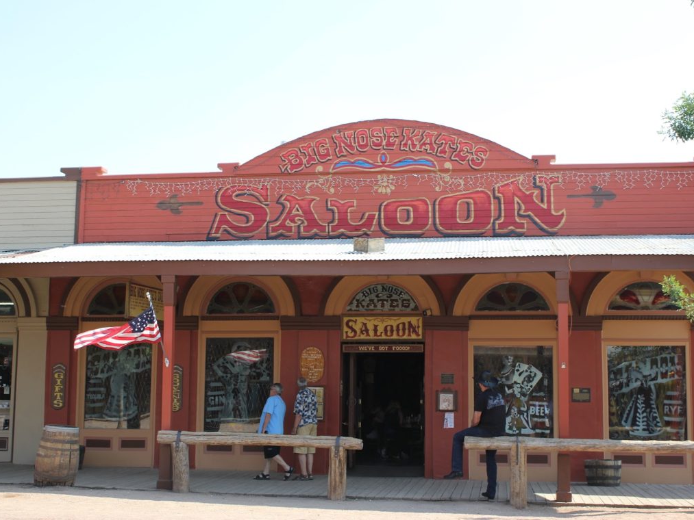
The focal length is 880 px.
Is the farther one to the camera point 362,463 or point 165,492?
point 362,463

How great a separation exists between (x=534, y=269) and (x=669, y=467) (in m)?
4.05

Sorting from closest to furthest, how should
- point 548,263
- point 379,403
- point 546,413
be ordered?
point 548,263 → point 546,413 → point 379,403

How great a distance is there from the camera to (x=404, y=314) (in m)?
13.9

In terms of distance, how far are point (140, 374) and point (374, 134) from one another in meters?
5.53

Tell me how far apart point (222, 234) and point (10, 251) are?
12.1ft

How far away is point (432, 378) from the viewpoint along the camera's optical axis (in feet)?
44.5

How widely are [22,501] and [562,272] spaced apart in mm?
7301

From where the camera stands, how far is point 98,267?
12321 mm

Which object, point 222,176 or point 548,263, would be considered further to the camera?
point 222,176

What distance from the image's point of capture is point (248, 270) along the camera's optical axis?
39.5 ft

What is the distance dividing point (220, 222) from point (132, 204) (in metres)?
1.63

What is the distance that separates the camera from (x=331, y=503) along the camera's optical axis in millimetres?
10898

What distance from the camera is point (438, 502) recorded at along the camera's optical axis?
36.6 feet

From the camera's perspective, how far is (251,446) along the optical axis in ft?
45.1

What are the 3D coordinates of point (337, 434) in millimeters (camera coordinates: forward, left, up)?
(13750, 150, -2737)

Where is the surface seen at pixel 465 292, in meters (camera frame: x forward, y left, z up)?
(13.60, -1.83, -0.50)

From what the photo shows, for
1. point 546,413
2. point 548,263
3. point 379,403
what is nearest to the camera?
point 548,263

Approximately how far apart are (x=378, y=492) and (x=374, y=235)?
4229mm

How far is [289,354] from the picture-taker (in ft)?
45.9

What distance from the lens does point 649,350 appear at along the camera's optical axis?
13199mm

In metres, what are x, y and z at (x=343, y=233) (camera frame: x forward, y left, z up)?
(14.15, 0.06, 0.42)

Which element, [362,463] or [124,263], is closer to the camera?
[124,263]
